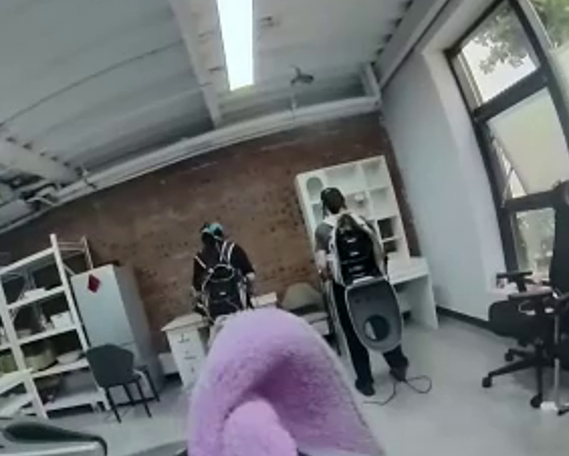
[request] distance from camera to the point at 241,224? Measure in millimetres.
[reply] 3476 millimetres.
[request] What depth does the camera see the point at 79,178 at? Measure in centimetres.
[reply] 341.6 centimetres.
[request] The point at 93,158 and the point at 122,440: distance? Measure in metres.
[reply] 3.189 metres.
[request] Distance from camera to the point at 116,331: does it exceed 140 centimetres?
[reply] Yes.
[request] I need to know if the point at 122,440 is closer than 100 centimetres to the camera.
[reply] No.
